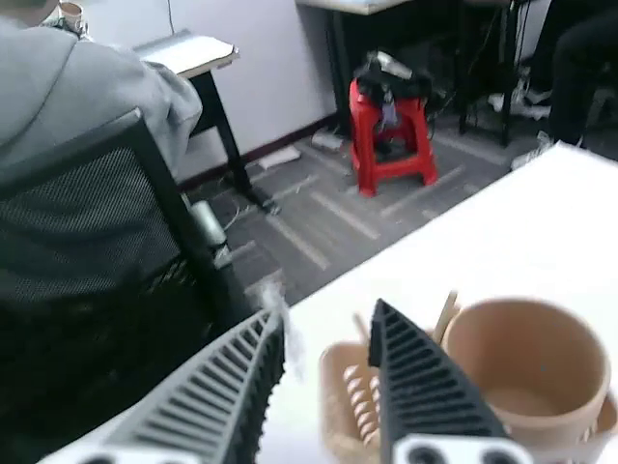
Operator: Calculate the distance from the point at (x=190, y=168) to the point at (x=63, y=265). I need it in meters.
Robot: 1.41 metres
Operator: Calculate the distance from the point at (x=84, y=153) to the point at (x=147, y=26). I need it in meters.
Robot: 1.32 metres
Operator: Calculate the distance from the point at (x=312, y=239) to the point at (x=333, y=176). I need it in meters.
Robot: 0.35 metres
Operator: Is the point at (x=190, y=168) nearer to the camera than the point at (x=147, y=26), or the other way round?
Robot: the point at (x=147, y=26)
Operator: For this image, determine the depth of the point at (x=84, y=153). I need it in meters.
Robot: 0.52 metres
